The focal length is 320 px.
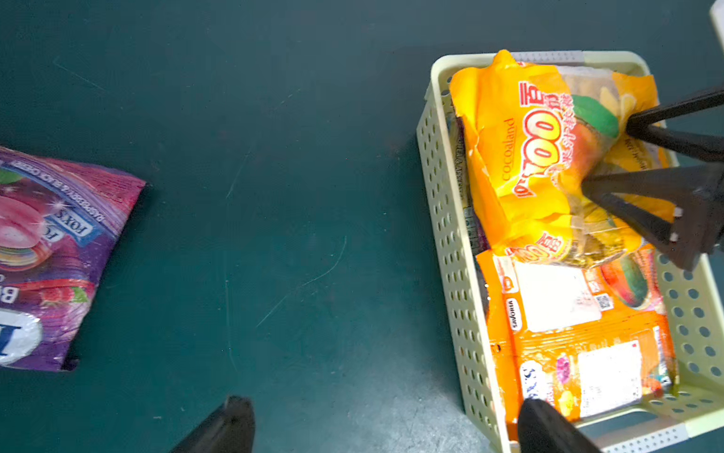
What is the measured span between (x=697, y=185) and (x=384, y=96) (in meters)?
0.26

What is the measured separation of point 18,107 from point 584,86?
45.7 centimetres

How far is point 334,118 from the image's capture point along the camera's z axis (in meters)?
0.32

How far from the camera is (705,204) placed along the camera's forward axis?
0.472 feet

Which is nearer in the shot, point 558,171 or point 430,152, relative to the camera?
point 558,171

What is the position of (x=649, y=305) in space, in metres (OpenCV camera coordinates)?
(0.233, 0.060, 0.235)

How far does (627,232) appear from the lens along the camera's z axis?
195mm

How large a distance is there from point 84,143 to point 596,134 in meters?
0.41

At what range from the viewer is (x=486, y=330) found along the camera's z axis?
8.37 inches

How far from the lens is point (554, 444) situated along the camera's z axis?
7.1 cm

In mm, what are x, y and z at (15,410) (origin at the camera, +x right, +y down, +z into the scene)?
(-253, 127, 248)

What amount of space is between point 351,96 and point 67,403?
33.5 centimetres

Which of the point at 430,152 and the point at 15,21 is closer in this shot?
the point at 430,152

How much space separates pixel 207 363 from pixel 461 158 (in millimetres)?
256

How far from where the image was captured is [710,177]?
147 millimetres

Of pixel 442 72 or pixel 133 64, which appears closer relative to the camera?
pixel 442 72

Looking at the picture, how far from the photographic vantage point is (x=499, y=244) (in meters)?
0.20

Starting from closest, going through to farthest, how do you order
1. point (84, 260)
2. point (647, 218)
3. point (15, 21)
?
point (647, 218) < point (84, 260) < point (15, 21)

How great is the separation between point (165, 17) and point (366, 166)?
235 millimetres

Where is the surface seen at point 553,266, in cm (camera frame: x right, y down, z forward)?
(14.6, 2.9, 22.8)

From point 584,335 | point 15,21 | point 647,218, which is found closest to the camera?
point 647,218

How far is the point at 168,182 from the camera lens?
293 millimetres

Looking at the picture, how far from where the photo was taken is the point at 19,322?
0.24 m
